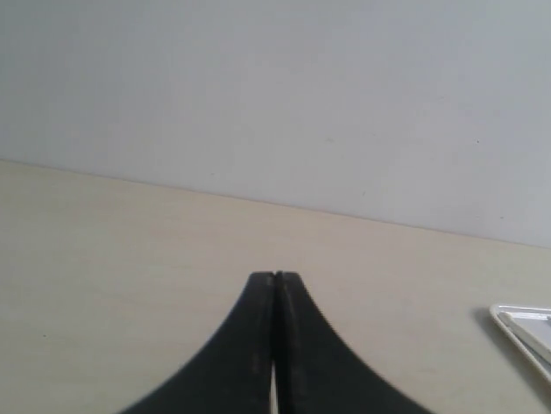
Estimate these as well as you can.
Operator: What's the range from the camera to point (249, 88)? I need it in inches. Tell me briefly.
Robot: Approximately 24.5 inches.
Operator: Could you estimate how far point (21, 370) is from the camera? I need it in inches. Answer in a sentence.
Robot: It's roughly 13.6 inches from the lens.
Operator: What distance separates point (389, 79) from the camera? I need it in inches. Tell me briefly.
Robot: About 24.6 inches from the camera.
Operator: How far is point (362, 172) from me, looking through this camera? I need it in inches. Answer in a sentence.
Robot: The depth is 27.2 inches.
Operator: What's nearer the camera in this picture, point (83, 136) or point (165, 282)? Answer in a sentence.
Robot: Point (165, 282) is closer to the camera.
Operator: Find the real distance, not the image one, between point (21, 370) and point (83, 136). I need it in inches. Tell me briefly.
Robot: roughly 15.4 inches
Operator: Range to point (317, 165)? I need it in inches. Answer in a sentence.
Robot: Its depth is about 26.9 inches.
